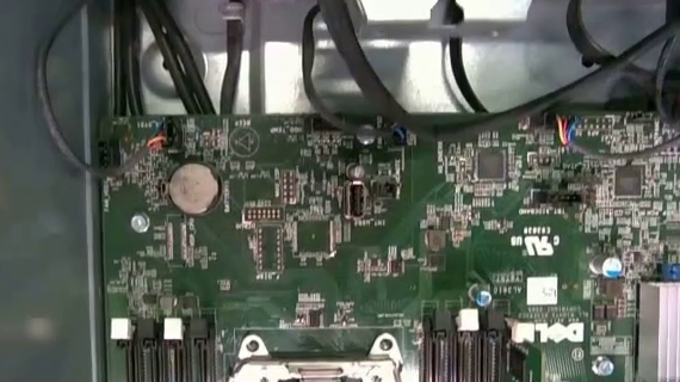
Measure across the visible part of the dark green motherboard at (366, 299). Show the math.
Physical size ≈ 22.5 cm
Edges: (105, 295), (637, 305)
Apparent size = √((637 - 105)² + (305 - 295)²) = 532 px
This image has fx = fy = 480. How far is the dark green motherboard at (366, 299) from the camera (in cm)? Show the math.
Distance = focal length × physical size / apparent size = 480 × 22.5 / 532 = 20.3 cm
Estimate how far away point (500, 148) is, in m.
0.196
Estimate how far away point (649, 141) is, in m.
0.196
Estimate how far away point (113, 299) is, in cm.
19.9
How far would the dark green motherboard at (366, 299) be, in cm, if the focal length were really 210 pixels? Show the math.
Distance = focal length × physical size / apparent size = 210 × 22.5 / 532 = 8.9 cm
